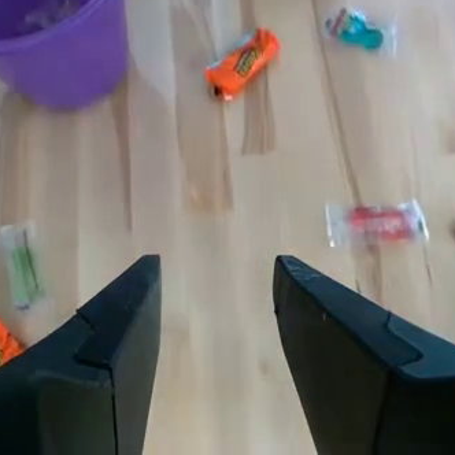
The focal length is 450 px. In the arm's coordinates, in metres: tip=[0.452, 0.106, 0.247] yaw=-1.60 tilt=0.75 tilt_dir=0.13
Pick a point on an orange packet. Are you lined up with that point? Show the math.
Orange packet: pixel (230, 73)
Going straight down, the gripper lands at: (248, 351)
Offset right in the image ~ -0.004 m
Offset up in the image ~ 0.235 m
Image right, in the arm's axes = (cos(yaw), sin(yaw)) = (cos(-1.60), sin(-1.60)) = (-0.029, -1.000)
Image up, in the arm's axes = (-sin(yaw), cos(yaw)) = (1.000, -0.029)
Move = offset right * image right + offset up * image up = -0.004 * (-0.029, -1.000) + 0.235 * (1.000, -0.029) = (0.235, -0.003) m
New position = tip + move = (0.452, 0.106) + (0.235, -0.003) = (0.687, 0.103) m
Length of the move = sqrt(0.235**2 + (-0.003)**2) = 0.235 m
Lined up (within 0.02 m)? 0.235 >= 0.02, so no
